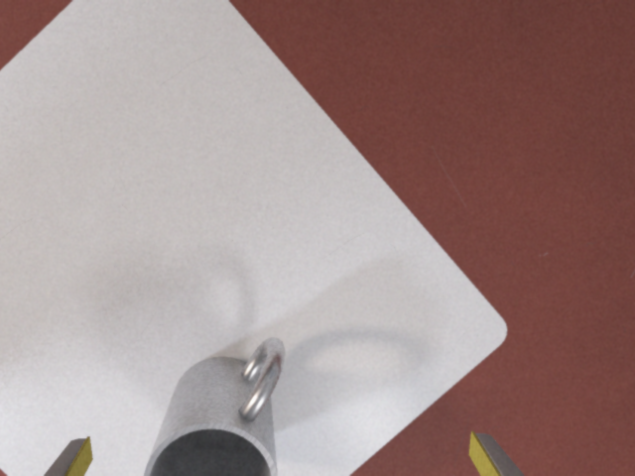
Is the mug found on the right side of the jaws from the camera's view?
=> No.
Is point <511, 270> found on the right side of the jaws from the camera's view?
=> Yes.
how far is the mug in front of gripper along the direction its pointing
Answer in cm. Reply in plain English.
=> Close to 10.1 centimeters.
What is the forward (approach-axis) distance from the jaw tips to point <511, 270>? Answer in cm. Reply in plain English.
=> Close to 18.9 centimeters.
